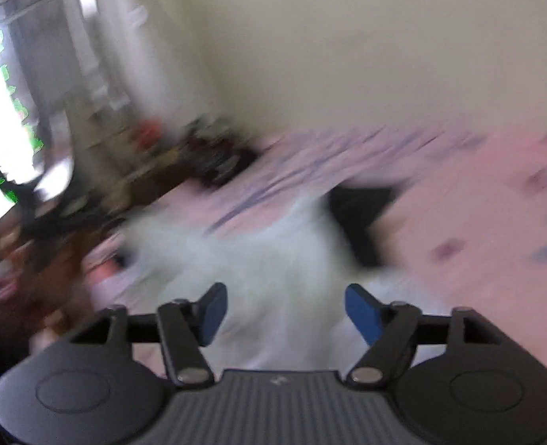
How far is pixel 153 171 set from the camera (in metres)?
0.91

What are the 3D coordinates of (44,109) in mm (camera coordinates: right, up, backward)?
(-1487, 721, -1366)

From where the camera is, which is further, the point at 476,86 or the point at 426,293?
the point at 476,86

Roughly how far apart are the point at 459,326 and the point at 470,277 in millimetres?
232

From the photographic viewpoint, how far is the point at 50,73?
1.33 m

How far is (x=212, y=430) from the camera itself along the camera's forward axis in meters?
0.04

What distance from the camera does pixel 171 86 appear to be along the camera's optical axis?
82.9 centimetres

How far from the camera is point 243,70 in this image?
77.1cm

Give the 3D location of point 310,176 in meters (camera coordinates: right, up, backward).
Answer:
(0.074, 0.091, -0.577)

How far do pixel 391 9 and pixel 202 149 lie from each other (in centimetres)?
52.2

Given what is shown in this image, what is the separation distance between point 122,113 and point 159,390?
1.33m

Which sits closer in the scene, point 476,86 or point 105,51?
point 476,86

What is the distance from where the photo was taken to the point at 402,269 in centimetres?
29.6

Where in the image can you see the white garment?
(272, 252)

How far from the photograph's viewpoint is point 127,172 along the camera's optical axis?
87.0cm

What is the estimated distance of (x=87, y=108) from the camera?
0.77 m

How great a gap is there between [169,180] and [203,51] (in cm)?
44.1
